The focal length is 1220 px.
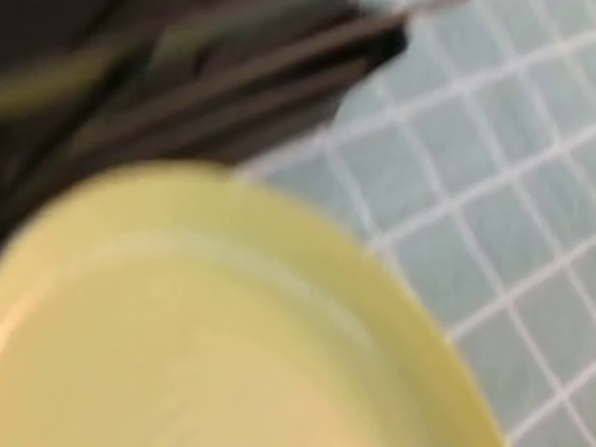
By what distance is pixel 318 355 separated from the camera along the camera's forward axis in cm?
36.4

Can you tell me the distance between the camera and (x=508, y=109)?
1.761 ft

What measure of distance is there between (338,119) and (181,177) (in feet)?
0.410

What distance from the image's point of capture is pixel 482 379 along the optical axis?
44.0cm

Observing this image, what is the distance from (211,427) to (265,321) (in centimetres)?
3.9

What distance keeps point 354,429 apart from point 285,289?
46 mm

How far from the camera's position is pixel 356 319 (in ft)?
1.215

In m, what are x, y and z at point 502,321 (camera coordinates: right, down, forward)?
(0.076, 0.037, 0.464)

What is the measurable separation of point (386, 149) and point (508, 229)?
0.221 ft

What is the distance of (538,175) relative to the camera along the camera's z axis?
53.0cm

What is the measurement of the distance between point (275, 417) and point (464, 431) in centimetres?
6.0

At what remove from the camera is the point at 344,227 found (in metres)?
0.424

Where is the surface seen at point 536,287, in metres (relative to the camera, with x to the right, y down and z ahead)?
(0.093, 0.025, 0.491)

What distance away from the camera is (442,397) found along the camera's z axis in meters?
0.373

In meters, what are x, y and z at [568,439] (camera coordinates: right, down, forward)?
(0.098, 0.080, 0.460)

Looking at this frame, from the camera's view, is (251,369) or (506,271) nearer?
(251,369)

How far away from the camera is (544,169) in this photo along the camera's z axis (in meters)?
0.535

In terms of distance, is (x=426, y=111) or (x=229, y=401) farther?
(x=426, y=111)

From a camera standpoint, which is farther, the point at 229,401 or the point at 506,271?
the point at 506,271

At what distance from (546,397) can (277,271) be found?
14.6 cm

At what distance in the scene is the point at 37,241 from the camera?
0.306 meters
